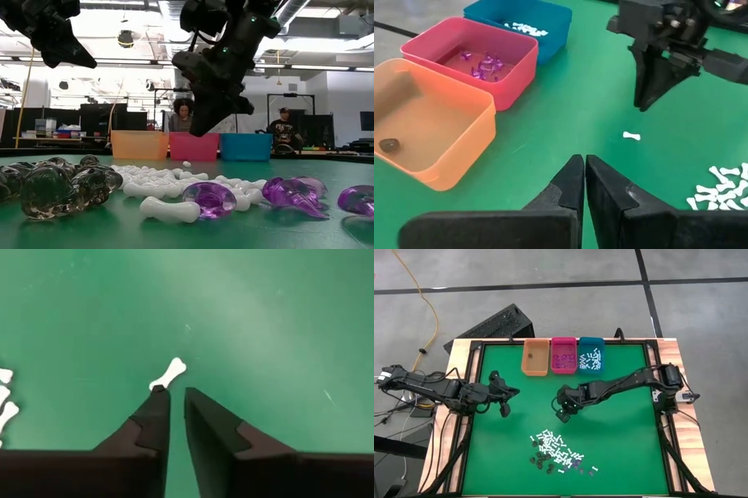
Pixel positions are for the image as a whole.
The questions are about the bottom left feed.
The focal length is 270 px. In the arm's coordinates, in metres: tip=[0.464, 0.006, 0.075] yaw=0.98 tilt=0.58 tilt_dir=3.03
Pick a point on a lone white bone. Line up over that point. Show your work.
Lone white bone: pixel (169, 373)
Going straight down, the gripper lands at: (195, 395)
Error right in the picture: about -0.017 m
Error up in the picture: about 0.014 m
Picture right, in the arm's axes = (cos(yaw), sin(yaw)) = (cos(0.98), sin(0.98)) = (0.557, 0.830)
Picture up, in the arm's axes = (-sin(yaw), cos(yaw)) = (-0.830, 0.557)
Move = error right * picture right + error up * picture up = -0.017 * (0.557, 0.830) + 0.014 * (-0.830, 0.557) = (-0.021, -0.006) m
New position = tip + move = (0.464, 0.006) + (-0.021, -0.006) = (0.443, 0.000) m
Length of the move = sqrt((-0.021)^2 + (-0.006)^2) = 0.022 m
Lined up before moving (within 0.02 m)? 0.022 >= 0.02, so no
